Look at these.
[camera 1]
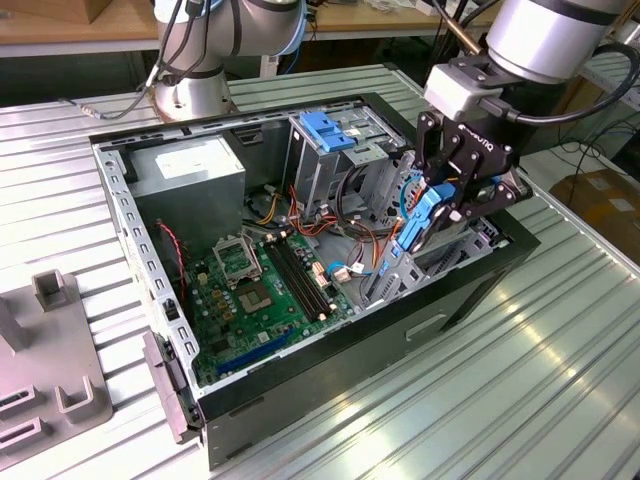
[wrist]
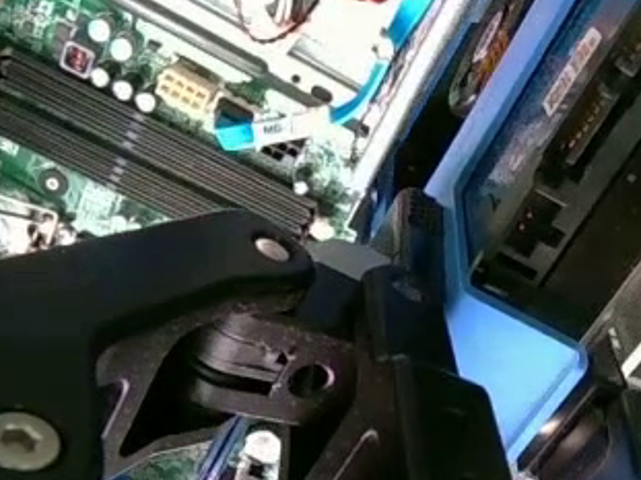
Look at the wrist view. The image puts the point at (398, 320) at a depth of 11cm.
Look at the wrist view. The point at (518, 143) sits 14cm from the camera.
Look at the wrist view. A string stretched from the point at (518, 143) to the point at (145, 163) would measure 23cm.
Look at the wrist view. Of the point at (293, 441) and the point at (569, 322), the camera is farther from the point at (569, 322).
